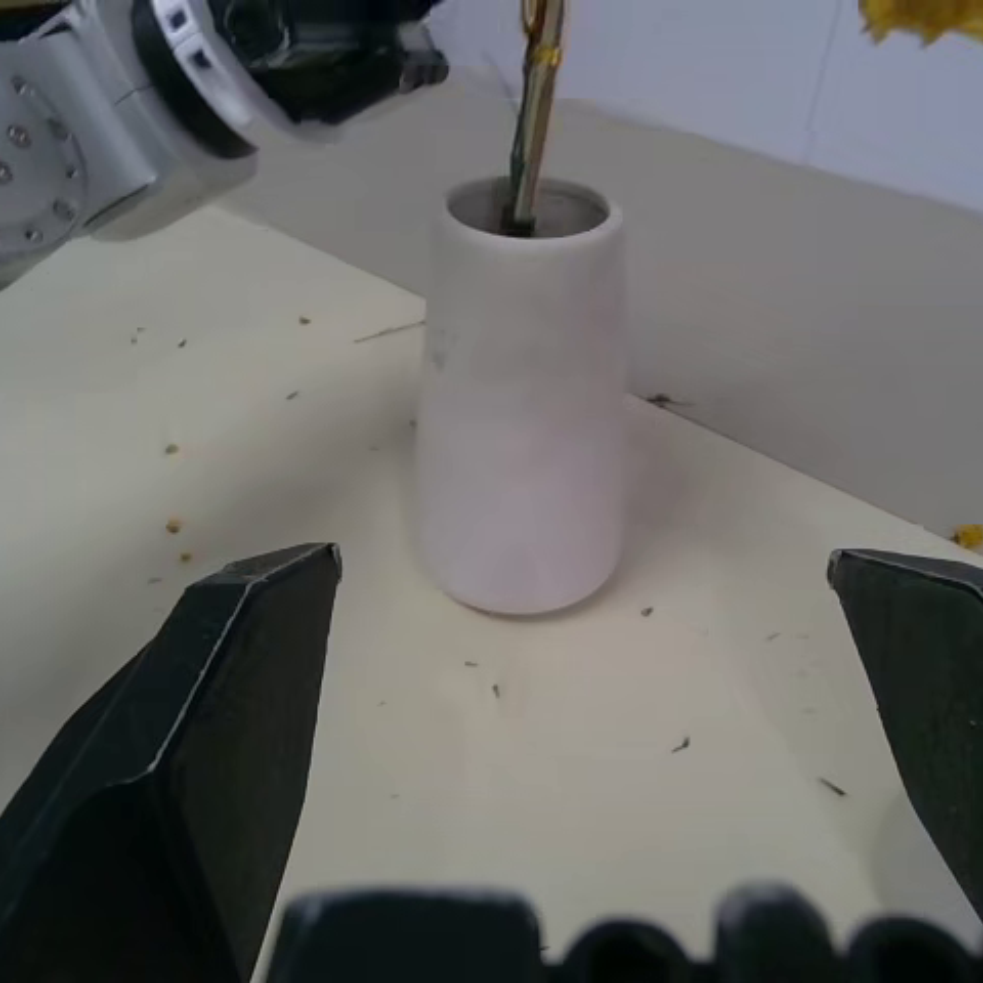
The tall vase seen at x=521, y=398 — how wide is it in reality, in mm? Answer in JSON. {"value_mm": 65}
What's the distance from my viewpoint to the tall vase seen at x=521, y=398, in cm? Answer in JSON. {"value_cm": 24.4}
